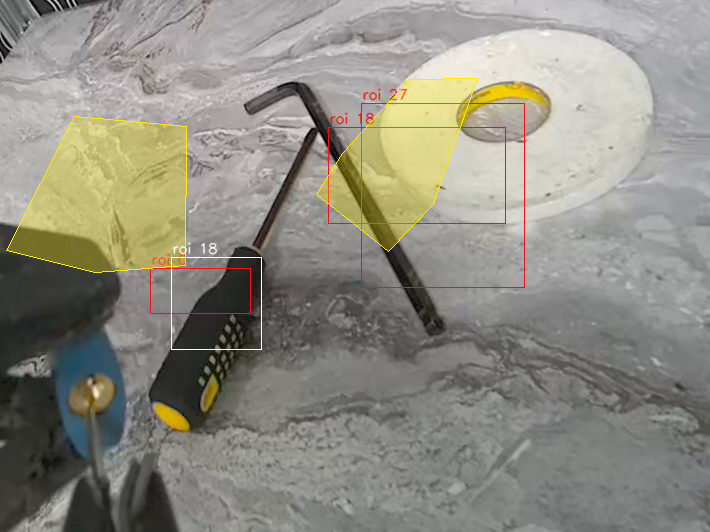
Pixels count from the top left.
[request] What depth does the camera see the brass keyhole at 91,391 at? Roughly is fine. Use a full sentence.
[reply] The brass keyhole at 91,391 appears at a camera distance of 11cm.
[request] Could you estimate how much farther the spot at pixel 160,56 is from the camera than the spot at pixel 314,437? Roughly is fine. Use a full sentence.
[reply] The additional distance from the camera to the spot at pixel 160,56, beyond the spot at pixel 314,437, is 22cm.
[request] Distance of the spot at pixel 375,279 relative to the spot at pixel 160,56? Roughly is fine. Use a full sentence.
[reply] The vector from the spot at pixel 160,56 to the spot at pixel 375,279 has a length of 30cm.
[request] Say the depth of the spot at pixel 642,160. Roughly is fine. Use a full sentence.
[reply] The camera is separated from the spot at pixel 642,160 by 35cm.
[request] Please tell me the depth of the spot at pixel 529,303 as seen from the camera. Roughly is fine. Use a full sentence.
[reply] The camera depth at the spot at pixel 529,303 is 32cm.
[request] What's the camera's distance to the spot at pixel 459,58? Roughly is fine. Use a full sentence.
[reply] The camera is separated from the spot at pixel 459,58 by 41cm.
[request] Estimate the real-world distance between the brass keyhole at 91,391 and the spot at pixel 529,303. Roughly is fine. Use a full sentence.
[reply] Between the brass keyhole at 91,391 and the spot at pixel 529,303, the distance is 24cm.
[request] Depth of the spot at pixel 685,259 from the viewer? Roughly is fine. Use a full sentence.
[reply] The camera depth at the spot at pixel 685,259 is 32cm.
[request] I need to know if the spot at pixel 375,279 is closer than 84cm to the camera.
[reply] yes
